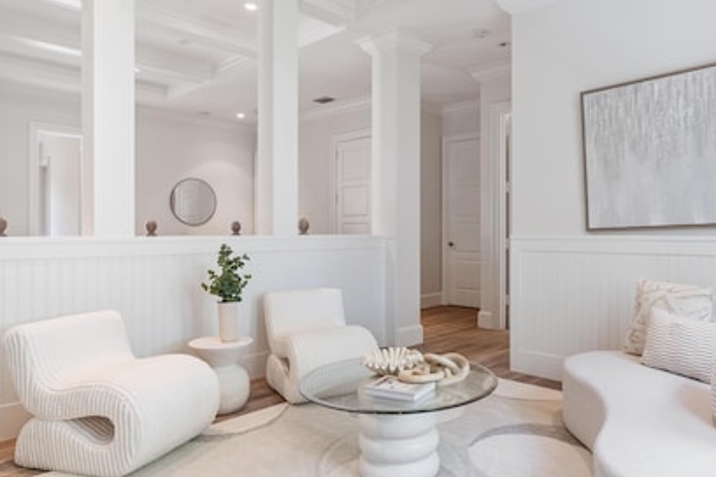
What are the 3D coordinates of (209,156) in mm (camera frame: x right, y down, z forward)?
(-2212, -1249, 8276)

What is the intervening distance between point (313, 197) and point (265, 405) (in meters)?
5.07

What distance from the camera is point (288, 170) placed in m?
4.03

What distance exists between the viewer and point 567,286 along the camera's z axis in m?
3.55

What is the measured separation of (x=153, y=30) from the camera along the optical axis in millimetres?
5350

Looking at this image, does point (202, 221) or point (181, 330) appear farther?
point (202, 221)

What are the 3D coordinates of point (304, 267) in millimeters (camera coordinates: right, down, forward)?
(-394, 221, 4121)

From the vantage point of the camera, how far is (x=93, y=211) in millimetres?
3156

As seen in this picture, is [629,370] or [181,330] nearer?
[629,370]

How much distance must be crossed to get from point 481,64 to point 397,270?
2418mm

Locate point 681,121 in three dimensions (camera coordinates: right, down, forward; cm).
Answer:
(193, -70, 292)

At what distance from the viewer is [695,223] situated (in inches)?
114

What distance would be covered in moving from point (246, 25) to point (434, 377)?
4221 mm

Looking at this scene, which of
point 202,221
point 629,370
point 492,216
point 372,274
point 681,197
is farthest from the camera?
point 202,221

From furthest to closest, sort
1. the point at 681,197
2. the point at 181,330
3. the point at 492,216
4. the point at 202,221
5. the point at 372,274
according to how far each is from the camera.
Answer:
the point at 202,221, the point at 492,216, the point at 372,274, the point at 181,330, the point at 681,197

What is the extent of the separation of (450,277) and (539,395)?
3.86 metres

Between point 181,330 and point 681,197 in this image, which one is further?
point 181,330

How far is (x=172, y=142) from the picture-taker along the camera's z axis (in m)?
7.89

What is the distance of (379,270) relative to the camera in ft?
15.4

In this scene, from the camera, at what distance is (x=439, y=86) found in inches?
246

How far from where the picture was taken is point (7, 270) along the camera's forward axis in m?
2.86

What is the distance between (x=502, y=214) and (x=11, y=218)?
5605 millimetres

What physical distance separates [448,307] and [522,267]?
125 inches
